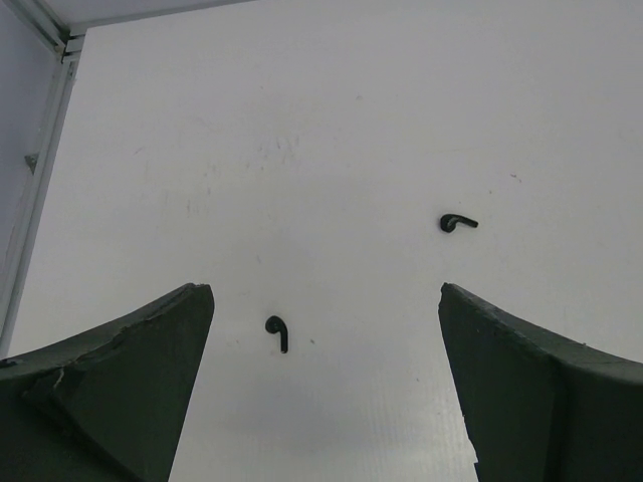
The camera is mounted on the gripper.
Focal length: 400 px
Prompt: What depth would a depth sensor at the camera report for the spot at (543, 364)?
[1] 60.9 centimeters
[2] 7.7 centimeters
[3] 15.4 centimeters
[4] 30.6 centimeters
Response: [2] 7.7 centimeters

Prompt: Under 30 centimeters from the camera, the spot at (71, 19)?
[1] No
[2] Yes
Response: [1] No

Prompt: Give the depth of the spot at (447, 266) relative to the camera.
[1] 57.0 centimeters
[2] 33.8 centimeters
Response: [2] 33.8 centimeters

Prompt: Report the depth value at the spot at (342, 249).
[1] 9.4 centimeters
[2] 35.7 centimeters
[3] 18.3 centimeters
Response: [2] 35.7 centimeters

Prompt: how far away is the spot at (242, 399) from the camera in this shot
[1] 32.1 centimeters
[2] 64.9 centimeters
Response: [1] 32.1 centimeters

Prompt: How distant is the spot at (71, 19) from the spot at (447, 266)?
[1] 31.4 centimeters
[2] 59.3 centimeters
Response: [2] 59.3 centimeters

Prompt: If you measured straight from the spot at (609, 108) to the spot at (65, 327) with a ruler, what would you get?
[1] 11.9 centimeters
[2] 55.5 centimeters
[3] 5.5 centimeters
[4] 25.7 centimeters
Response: [2] 55.5 centimeters

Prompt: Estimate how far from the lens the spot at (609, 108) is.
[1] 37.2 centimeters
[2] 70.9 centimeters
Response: [1] 37.2 centimeters

